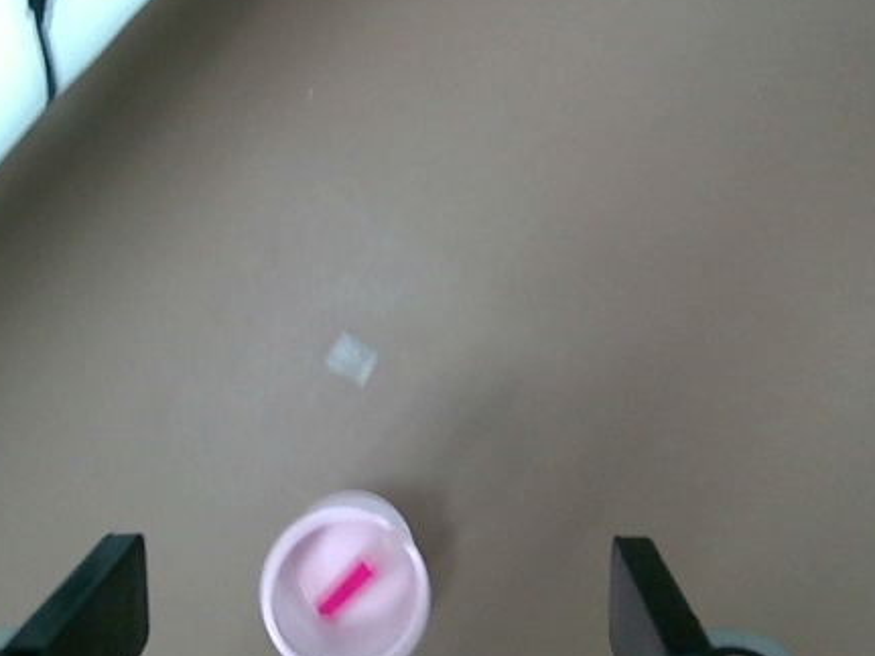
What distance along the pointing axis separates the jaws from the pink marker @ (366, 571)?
The pink marker @ (366, 571) is 331mm ahead.
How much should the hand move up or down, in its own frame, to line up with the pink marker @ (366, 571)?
It's 173mm down.
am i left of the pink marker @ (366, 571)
no
